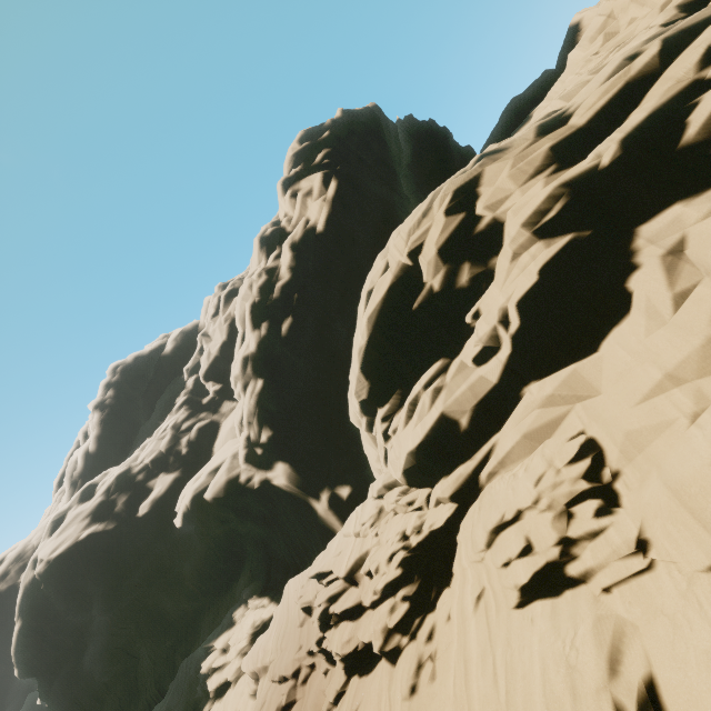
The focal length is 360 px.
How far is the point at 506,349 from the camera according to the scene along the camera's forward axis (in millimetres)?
12766

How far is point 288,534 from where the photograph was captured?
32.7 m

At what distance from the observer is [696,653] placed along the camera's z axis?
607cm

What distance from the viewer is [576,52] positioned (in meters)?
21.8

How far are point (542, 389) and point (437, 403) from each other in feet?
14.0

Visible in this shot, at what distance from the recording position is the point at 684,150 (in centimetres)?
961

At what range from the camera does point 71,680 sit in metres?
45.2

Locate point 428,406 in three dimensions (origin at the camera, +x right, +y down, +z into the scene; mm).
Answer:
(3152, 2189, 15398)

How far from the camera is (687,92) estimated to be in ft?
32.9

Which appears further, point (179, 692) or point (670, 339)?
point (179, 692)

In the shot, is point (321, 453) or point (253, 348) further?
point (253, 348)

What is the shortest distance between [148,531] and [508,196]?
52.1 metres

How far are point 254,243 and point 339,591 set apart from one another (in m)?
37.6

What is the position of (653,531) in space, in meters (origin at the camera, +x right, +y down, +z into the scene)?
(6.51, 3.84, 7.76)

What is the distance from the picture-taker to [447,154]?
4675cm

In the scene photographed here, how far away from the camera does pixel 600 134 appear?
12.0 m

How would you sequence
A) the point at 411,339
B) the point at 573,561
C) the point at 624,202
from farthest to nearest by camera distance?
the point at 411,339, the point at 624,202, the point at 573,561

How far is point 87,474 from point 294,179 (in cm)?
7034

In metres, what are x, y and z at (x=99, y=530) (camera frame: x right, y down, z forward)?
(-32.86, 22.46, 45.62)

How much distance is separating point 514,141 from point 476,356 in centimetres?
879

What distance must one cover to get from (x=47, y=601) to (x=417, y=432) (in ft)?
199

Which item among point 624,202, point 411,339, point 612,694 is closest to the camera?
point 612,694

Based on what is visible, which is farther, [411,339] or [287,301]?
[287,301]
